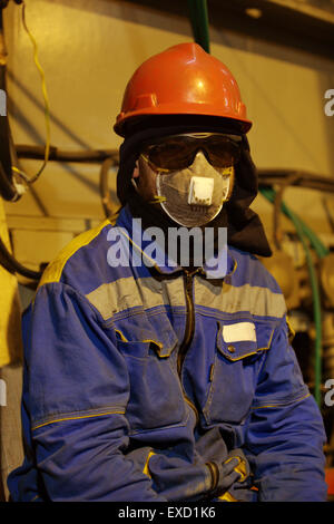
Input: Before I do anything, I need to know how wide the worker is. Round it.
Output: About 43 cm
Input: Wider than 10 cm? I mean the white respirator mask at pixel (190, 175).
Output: Yes
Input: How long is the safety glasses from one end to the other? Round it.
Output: About 16 cm
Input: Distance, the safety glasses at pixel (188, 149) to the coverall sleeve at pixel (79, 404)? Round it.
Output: About 44 cm
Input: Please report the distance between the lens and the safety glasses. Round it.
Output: About 131 cm
